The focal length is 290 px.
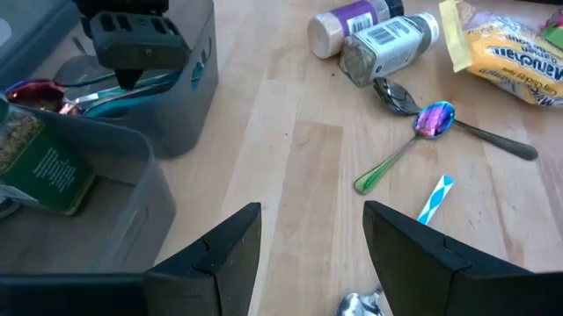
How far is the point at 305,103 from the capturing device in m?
0.30

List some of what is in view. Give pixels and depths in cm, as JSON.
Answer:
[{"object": "green-handled spoon", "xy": [413, 141], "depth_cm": 27.8}, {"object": "blue-striped straw", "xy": [436, 197], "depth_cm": 24.1}]

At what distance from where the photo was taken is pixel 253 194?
246 mm

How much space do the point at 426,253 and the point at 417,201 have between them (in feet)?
0.65

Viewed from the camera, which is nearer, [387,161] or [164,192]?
[164,192]

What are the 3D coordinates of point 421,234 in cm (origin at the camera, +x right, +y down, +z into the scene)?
(3.7, 2.0, 7.5)

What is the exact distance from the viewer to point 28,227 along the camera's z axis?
0.22 m

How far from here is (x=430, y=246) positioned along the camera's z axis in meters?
0.07

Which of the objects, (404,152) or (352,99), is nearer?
(404,152)

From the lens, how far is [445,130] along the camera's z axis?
0.28 meters

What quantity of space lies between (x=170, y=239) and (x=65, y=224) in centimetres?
8.7

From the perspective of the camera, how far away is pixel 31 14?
0.28 m

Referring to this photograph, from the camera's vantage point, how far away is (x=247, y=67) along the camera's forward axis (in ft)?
1.07

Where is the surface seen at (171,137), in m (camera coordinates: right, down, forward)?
(-0.096, -0.020, 0.242)

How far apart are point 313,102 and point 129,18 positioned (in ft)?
0.59

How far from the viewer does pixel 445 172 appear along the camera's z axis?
26.2 centimetres

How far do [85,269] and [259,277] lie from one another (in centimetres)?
13.0

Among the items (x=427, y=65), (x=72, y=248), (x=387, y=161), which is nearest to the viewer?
(x=72, y=248)
